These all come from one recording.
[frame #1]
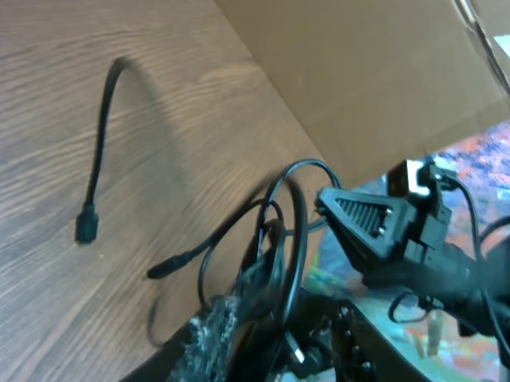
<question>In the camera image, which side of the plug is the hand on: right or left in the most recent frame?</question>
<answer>right</answer>
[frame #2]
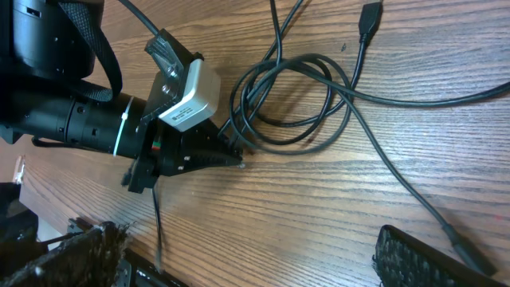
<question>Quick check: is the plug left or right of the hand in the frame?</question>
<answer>right</answer>
